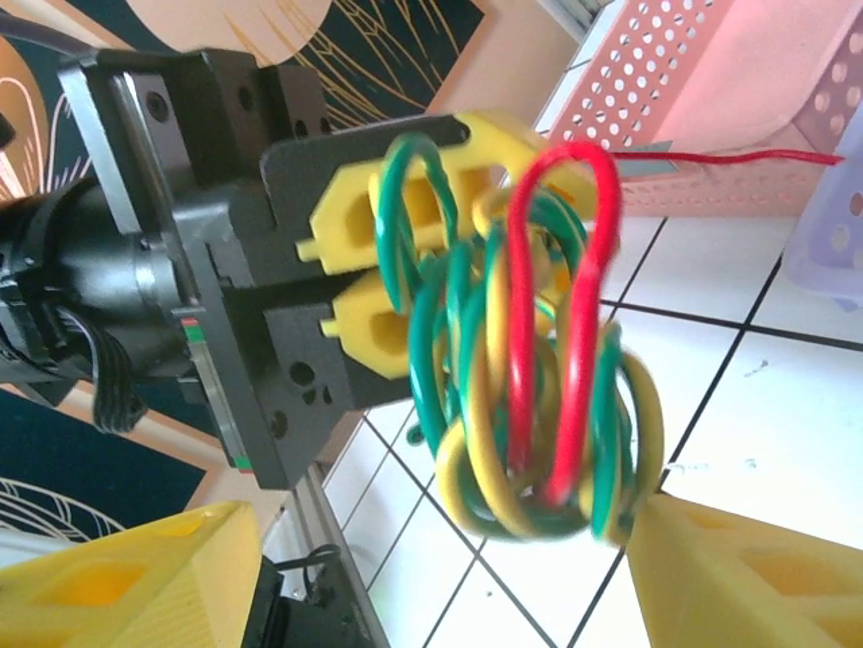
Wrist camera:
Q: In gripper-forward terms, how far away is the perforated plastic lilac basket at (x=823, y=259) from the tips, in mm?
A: about 112 millimeters
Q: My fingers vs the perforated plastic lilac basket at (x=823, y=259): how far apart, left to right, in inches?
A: right: 5.4 inches
